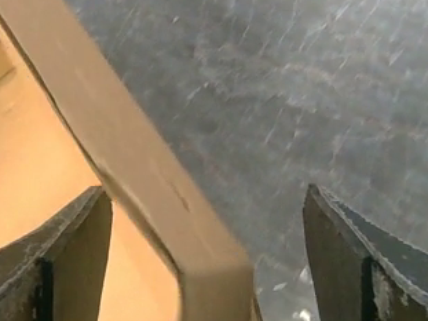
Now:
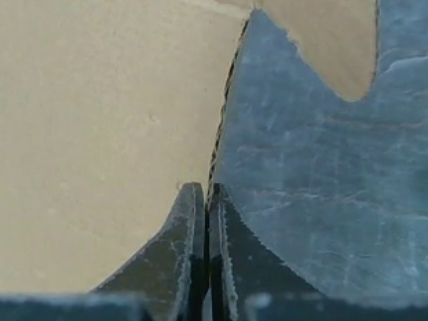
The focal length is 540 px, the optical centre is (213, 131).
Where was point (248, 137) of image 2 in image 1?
[368, 66]
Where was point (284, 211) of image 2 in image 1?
[386, 143]
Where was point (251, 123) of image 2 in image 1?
[374, 54]
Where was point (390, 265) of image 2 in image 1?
out of view
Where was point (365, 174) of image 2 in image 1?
out of view
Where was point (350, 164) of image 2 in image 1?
out of view
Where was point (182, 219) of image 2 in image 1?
on the gripper
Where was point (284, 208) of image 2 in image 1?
[386, 141]
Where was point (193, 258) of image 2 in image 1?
on the gripper
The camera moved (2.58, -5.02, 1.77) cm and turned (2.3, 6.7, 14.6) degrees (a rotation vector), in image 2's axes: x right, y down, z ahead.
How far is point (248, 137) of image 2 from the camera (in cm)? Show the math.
In image 1: (368, 66)
Lens distortion: small
With the camera's turn undone = (368, 66) rotated by (-2.3, -6.7, -14.6) degrees = (284, 61)
Parallax in y = 61 - 137 = -76 px
Pixels from centre = 61 - 131 = -70 px
Depth = (focal length * move down - pixels from centre * move ahead) / parallax = (540 * (-5.02) - (-70) * 1.77) / (-76) = (-2710.8 - (-123.9)) / (-76) = -2586.9 / (-76) = 34.0 cm
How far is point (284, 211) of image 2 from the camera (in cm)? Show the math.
In image 1: (386, 143)
Lens distortion: small
With the camera's turn undone = (386, 143) rotated by (-2.3, -6.7, -14.6) degrees = (319, 129)
Parallax in y = 129 - 211 = -82 px
Pixels from centre = 129 - 131 = -2 px
Depth = (focal length * move down - pixels from centre * move ahead) / parallax = (540 * (-5.02) - (-2) * 1.77) / (-82) = (-2710.8 - (-3.54)) / (-82) = -2707.26 / (-82) = 33.0 cm
